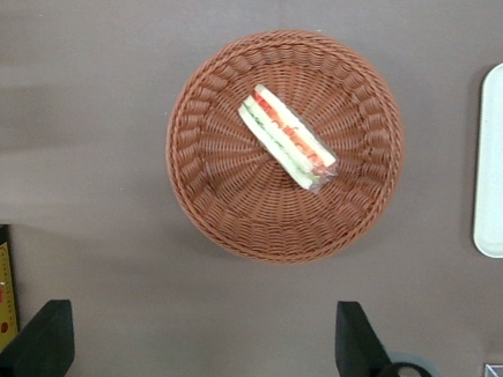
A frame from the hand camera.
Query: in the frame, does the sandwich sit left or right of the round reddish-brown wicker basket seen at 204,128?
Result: Right
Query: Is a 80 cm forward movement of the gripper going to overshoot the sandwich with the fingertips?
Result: Yep
